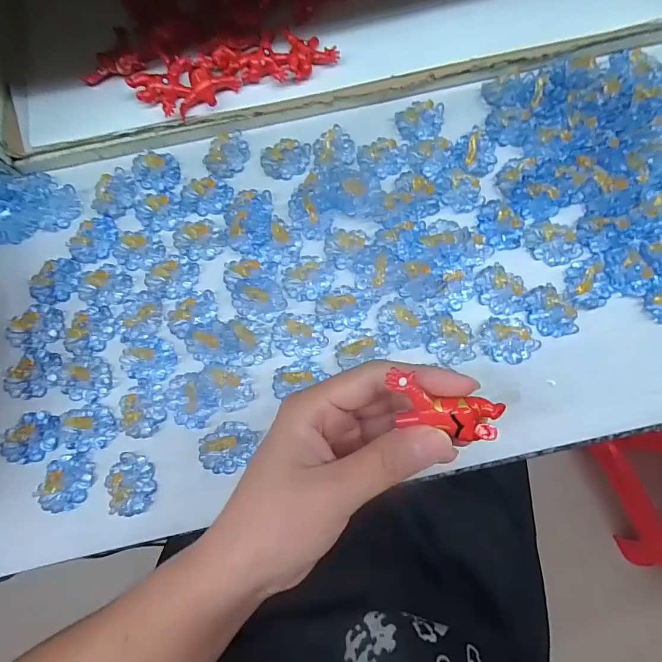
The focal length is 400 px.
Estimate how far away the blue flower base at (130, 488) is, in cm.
25.7
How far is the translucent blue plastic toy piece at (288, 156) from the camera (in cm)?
29.4
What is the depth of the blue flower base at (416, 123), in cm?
29.6
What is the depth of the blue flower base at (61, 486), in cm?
25.7
